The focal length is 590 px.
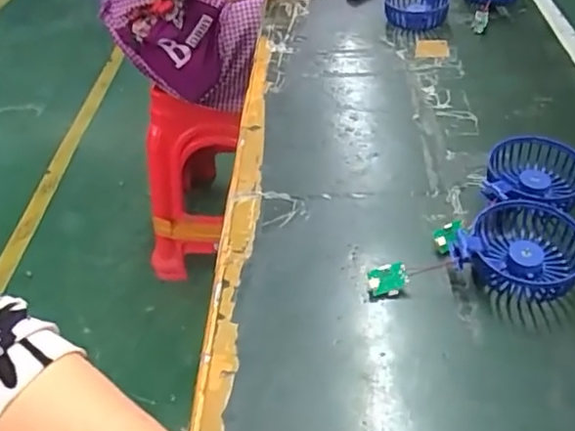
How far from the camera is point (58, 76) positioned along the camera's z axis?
6.028ft

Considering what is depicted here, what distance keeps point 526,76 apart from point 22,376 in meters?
0.572

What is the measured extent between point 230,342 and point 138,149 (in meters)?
1.375

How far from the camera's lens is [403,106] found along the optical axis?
633mm

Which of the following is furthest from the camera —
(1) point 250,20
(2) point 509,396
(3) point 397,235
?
(1) point 250,20

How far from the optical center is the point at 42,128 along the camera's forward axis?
69.37 inches

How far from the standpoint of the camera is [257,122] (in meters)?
0.628

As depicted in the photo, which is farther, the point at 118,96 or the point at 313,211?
the point at 118,96

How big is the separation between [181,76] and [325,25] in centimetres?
32.1

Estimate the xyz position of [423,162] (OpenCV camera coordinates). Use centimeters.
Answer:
(13.2, -5.1, 56.0)

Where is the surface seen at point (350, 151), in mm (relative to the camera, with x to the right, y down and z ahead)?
(64, -64, 588)

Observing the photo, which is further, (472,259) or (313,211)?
(313,211)

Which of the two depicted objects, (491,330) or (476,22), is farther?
(476,22)

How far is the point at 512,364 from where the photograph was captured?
0.401m

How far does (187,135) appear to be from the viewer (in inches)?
45.81

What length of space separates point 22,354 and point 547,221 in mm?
385

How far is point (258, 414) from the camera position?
399 millimetres

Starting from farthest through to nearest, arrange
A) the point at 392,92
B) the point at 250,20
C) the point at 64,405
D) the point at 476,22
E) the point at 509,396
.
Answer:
1. the point at 250,20
2. the point at 476,22
3. the point at 392,92
4. the point at 509,396
5. the point at 64,405

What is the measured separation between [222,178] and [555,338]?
48.14 inches

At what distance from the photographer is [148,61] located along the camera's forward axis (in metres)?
1.004

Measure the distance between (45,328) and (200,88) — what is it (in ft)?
2.347

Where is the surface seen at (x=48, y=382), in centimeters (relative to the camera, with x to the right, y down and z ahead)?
(-12.1, 8.5, 33.3)

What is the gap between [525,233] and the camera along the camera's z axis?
47.8 centimetres
